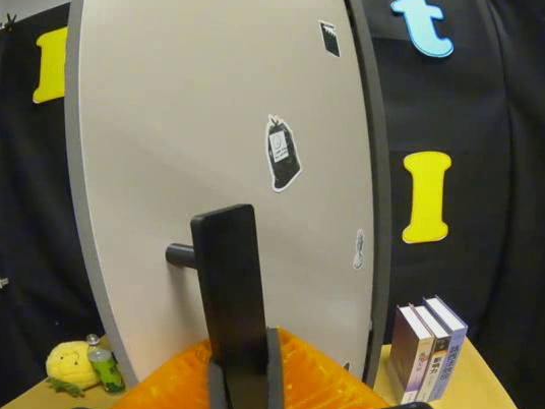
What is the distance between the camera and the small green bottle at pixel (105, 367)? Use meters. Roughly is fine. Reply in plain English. The distance from the camera to the small green bottle at pixel (105, 367) is 0.57m.
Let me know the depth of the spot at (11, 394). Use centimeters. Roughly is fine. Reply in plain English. The spot at (11, 394) lies at roughly 69cm from the camera.
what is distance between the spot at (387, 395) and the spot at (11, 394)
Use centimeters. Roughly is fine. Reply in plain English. As the crow flies, the spot at (387, 395) to the spot at (11, 394) is 119cm.
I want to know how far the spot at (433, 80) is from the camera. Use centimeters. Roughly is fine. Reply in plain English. Measured from the camera, the spot at (433, 80) is 77cm away.
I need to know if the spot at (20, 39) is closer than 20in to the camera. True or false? False.
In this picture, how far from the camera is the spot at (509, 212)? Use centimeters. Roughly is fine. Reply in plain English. The spot at (509, 212) is at a depth of 81cm.
